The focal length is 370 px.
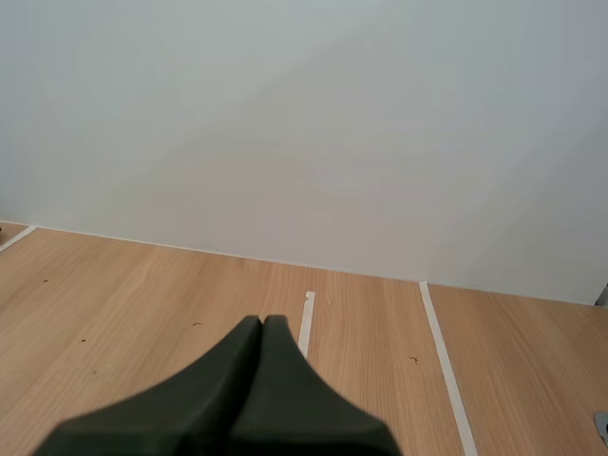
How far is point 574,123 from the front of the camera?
421 mm

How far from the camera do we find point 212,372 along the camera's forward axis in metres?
0.074

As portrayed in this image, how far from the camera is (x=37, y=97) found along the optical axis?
0.470 metres

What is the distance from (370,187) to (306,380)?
42.8cm

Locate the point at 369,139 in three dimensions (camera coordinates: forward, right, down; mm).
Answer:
(455, 75, -114)

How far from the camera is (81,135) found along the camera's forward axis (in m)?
0.490

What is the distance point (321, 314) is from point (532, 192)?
0.312 m

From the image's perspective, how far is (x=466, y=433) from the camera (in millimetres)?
346

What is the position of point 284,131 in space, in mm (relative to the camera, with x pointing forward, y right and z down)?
(460, -30, -125)

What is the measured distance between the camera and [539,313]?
515 millimetres

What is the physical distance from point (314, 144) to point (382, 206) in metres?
0.123

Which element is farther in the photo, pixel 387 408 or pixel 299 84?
pixel 299 84

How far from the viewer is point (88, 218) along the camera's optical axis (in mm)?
558

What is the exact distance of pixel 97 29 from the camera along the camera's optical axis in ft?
1.379

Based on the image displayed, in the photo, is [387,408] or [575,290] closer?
[387,408]

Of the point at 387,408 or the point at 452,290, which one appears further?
the point at 452,290

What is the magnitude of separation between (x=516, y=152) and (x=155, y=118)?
452 millimetres

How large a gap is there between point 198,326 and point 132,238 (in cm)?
22.1

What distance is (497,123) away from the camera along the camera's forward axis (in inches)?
16.91

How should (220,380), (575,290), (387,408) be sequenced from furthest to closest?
(575,290) → (387,408) → (220,380)

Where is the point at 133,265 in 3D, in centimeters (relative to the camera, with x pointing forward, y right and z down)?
(51.5, -24.6, 4.8)

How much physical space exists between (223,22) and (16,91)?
0.293 metres

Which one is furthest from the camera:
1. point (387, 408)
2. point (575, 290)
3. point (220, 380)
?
point (575, 290)
